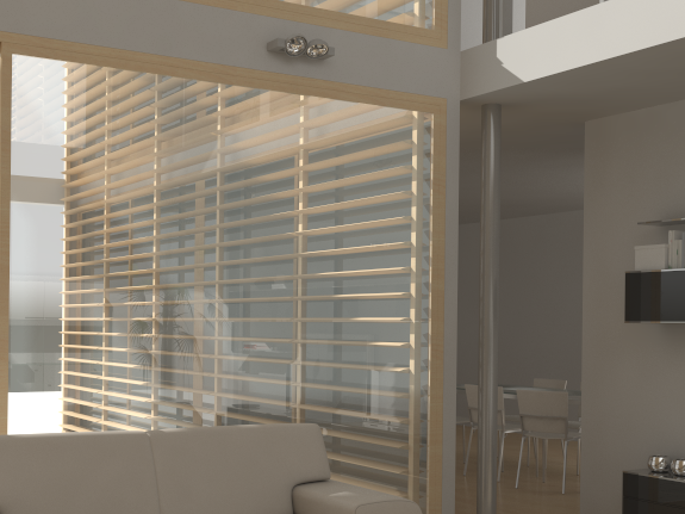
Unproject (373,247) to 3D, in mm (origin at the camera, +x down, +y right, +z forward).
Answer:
(-53, 180, 6185)

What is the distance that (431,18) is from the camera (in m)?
6.49

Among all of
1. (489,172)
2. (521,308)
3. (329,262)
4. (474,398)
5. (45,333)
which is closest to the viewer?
(45,333)

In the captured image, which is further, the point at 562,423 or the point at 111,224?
the point at 562,423

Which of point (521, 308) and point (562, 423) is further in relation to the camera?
point (521, 308)

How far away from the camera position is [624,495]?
6316 mm

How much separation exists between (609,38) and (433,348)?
2.04 meters

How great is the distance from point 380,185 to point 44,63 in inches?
80.2

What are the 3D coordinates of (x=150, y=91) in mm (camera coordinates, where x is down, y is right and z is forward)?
(-851, -990, 5492)

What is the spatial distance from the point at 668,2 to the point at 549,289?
7830 mm

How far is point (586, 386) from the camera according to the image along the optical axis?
7044mm

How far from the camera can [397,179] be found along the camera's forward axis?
248 inches

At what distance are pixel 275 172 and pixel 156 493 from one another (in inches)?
82.5

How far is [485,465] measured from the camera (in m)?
6.50

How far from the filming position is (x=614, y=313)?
6.87m

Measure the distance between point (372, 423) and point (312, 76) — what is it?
201cm

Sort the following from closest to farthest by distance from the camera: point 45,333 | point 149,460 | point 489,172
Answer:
point 149,460 < point 45,333 < point 489,172

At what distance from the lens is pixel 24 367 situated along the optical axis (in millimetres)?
5063

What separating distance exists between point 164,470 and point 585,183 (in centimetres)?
385

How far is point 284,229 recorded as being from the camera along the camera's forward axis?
5.87 metres

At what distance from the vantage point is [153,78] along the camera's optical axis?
5.50 meters

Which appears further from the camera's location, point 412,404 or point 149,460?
point 412,404

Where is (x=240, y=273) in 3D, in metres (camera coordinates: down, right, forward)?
(0.09, -0.55, 5.71)
